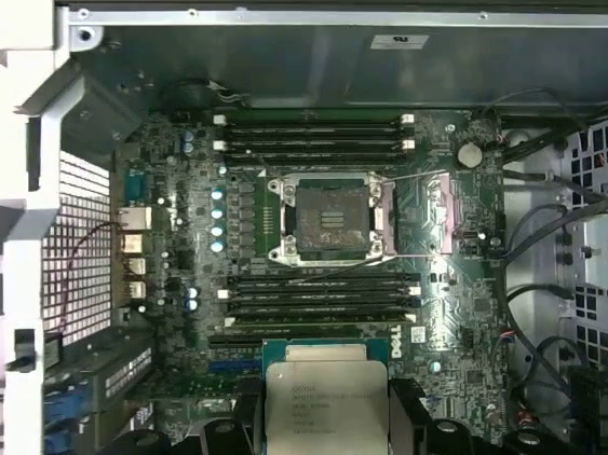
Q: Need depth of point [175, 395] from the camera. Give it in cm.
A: 28.4 centimetres
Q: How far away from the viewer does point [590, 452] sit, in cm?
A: 28.3 centimetres
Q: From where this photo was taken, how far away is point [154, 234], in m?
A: 0.341 metres
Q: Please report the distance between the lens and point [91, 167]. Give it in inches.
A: 11.0 inches
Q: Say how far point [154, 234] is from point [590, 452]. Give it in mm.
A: 349 millimetres
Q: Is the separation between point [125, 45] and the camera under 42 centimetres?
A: Yes
